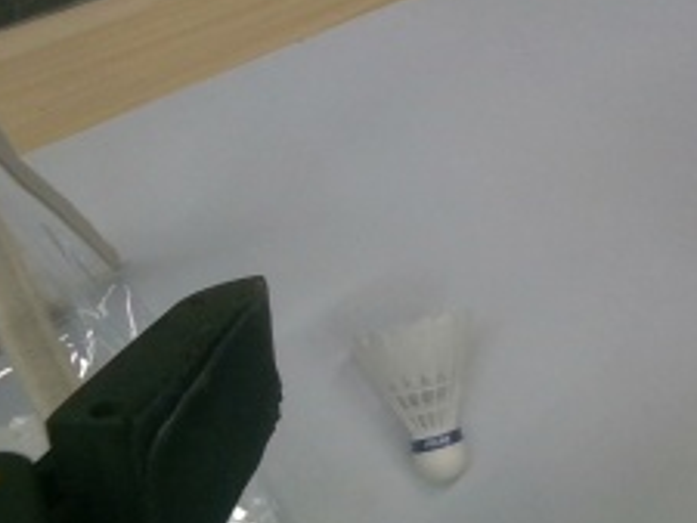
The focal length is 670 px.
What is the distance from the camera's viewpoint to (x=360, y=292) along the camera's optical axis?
370 millimetres

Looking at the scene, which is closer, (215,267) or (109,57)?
(215,267)

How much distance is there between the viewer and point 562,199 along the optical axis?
15.92 inches

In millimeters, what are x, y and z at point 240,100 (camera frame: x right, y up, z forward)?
(-62, 95, 415)

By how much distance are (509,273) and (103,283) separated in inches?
8.41

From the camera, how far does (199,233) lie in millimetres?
378

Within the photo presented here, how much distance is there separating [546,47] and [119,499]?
17.86 inches

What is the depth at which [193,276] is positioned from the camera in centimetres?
36.8

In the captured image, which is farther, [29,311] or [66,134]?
[66,134]

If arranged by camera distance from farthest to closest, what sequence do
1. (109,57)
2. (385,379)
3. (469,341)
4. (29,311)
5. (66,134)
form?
(109,57) → (66,134) → (469,341) → (385,379) → (29,311)

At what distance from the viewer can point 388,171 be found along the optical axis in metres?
0.402

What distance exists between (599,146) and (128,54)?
30.2cm

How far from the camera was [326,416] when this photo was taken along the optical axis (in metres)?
0.341

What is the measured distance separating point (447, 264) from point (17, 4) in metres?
1.224

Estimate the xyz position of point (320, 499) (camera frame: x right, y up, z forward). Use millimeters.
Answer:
(-12, -113, 324)

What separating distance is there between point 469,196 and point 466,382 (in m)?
0.115

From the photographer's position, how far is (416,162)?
16.01 inches

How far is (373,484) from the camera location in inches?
12.93

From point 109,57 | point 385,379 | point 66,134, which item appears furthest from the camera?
point 109,57

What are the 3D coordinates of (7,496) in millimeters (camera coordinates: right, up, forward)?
(-30, -21, 65)

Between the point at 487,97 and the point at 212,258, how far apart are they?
0.661 feet

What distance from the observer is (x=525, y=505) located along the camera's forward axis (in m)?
0.326

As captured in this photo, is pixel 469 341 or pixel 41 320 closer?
pixel 41 320
